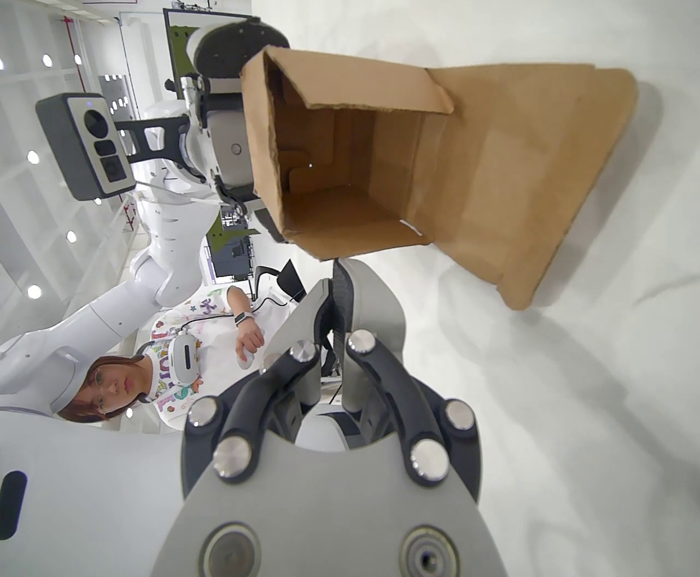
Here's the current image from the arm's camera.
### Compute the depth of the spot at pixel (112, 242) in camera coordinates.
a. 199 inches
b. 121 inches
a. 199 inches

### Tell me the distance from the viewpoint to the spot at pixel (501, 207).
a. 2 inches
b. 4 inches
b. 4 inches

### Could you estimate how far the spot at pixel (151, 349) is from the camera?
a. 17 inches
b. 32 inches
c. 60 inches
b. 32 inches

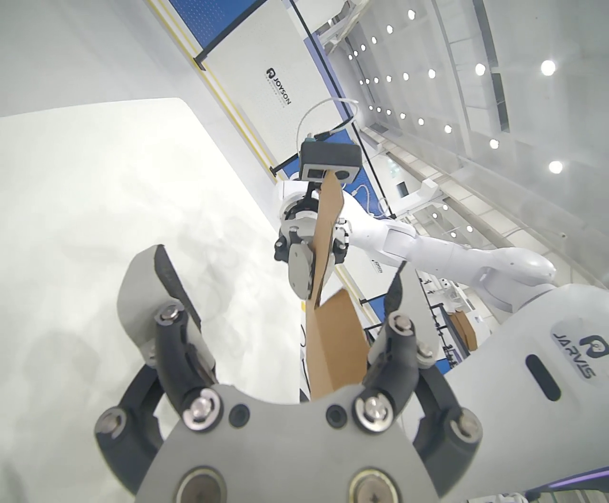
### Compute the depth of the spot at pixel (276, 96) in camera coordinates.
a. 101 inches
b. 210 inches
a. 101 inches

### Tell me the distance from the viewpoint to the spot at pixel (513, 188).
a. 148 inches
b. 84 inches
a. 148 inches

### Could you estimate how far the spot at pixel (257, 237) is from the camera?
a. 11 inches
b. 109 inches
c. 51 inches
d. 23 inches
d. 23 inches

